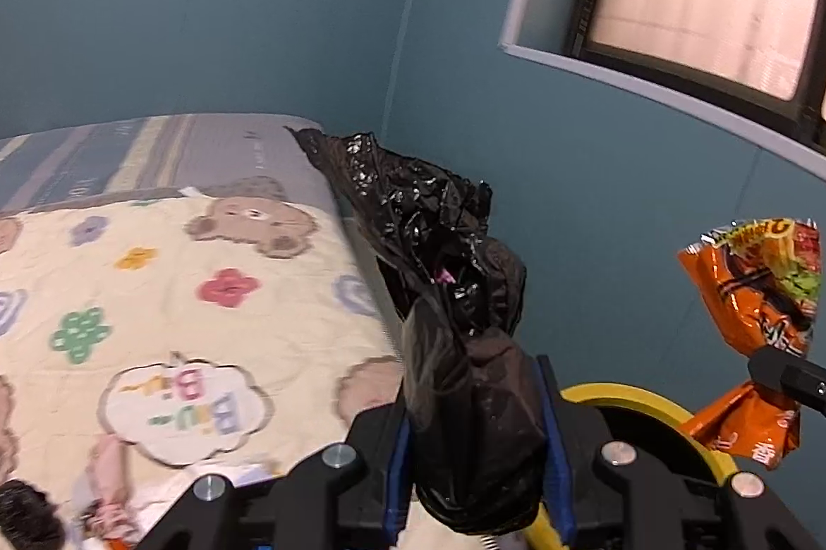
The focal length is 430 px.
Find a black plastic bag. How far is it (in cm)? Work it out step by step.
Location: (473, 399)
Opposite edges: (410, 420), (541, 406)
Span in the image = √((541 - 410)² + (420 - 406)²) = 132 px
True span ≈ 3.0 cm
Distance from the camera = focal length × true span / span in the image = 430 × 3.0 / 132 = 9.8 cm
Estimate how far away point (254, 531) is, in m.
0.062
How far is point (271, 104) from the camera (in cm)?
147.7
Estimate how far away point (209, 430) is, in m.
0.343
